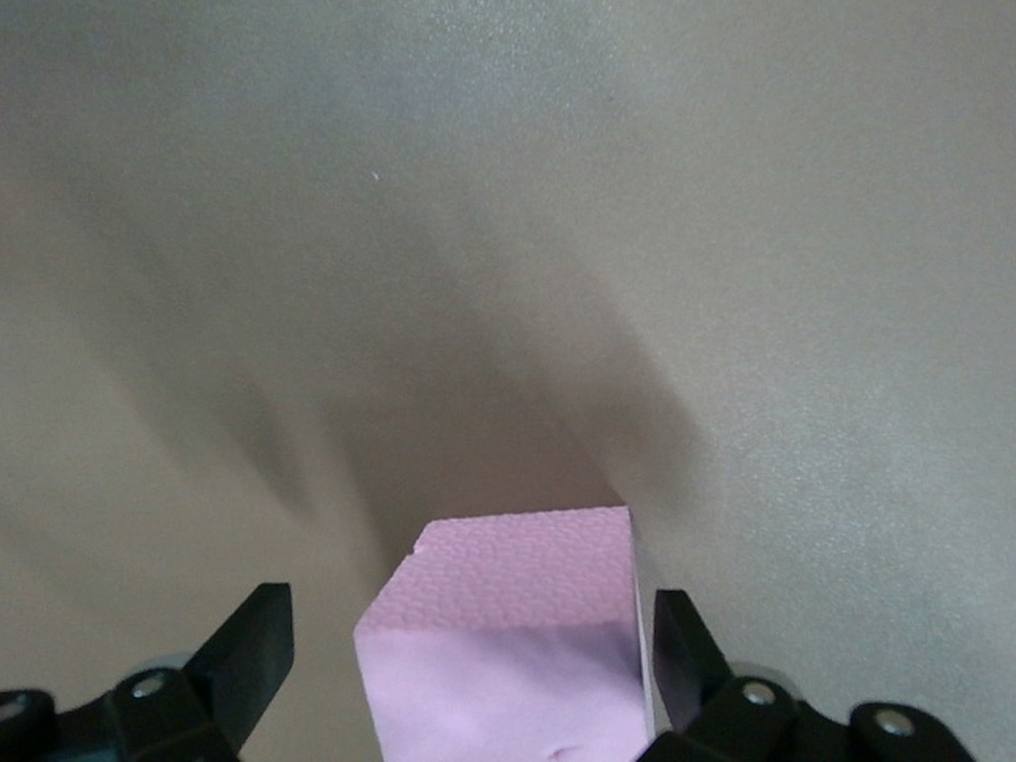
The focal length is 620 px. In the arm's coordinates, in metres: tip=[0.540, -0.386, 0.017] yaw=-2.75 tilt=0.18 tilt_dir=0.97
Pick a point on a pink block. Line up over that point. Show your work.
Pink block: at (508, 635)
Going straight down, the gripper lands at: (474, 620)
Error right in the image ≈ 0.015 m
Error up in the image ≈ 0.019 m (as if seen from straight overhead; perspective puts the point's pixel below the landing spot)
Image right, in the arm's axes = (cos(yaw), sin(yaw)) = (cos(-2.75), sin(-2.75)) = (-0.924, -0.382)
Image up, in the arm's axes = (-sin(yaw), cos(yaw)) = (0.382, -0.924)
Move = error right × image right + error up × image up = 0.015 × (-0.924, -0.382) + 0.019 × (0.382, -0.924) = (-0.007, -0.023) m
Goal = tip + move = (0.540, -0.386) + (-0.007, -0.023) = (0.533, -0.409) m
Length of the move = √((-0.007)² + (-0.023)²) = 0.024 m
Lined up to begin with (within 0.02 m)? 0.024 ≥ 0.02, so no
